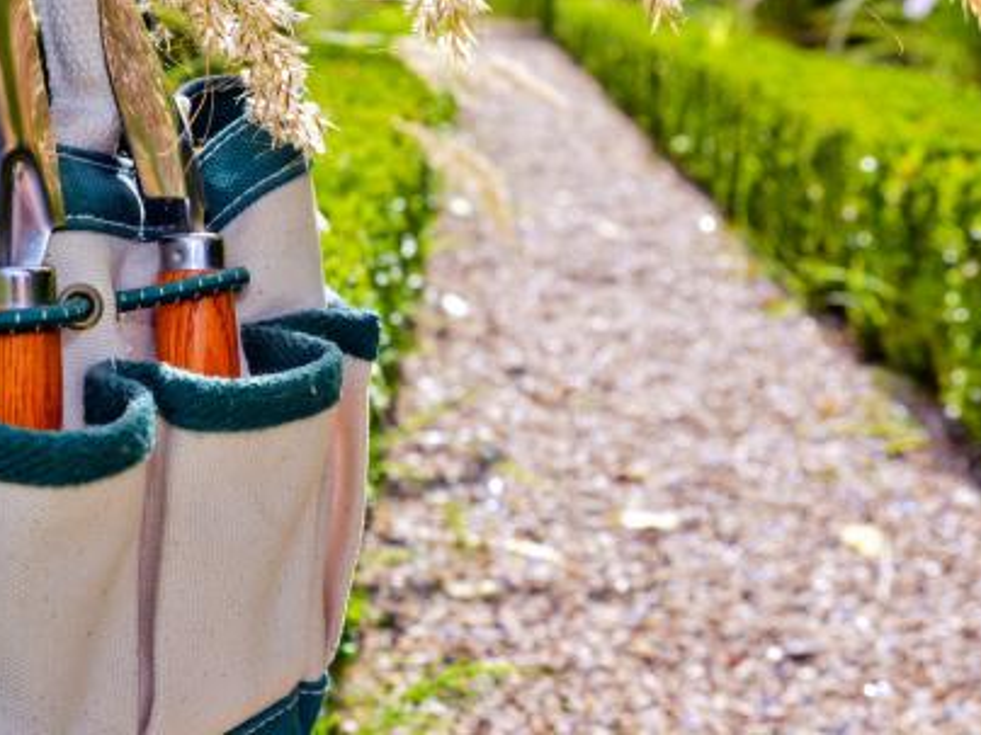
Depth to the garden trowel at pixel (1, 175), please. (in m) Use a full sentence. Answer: Along the camera's viewing axis, the garden trowel at pixel (1, 175) is 1.132 metres out.
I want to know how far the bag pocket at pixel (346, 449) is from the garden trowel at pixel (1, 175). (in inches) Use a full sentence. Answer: The real-world distance between the bag pocket at pixel (346, 449) and the garden trowel at pixel (1, 175) is approximately 12.4 inches.
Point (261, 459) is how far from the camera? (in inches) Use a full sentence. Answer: In this image, the depth of point (261, 459) is roughly 48.5 inches.
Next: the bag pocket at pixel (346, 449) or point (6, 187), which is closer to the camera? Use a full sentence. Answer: Comparing the bag pocket at pixel (346, 449) and point (6, 187), the smaller distance from the camera belongs to point (6, 187).
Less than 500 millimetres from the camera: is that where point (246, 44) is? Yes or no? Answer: No.
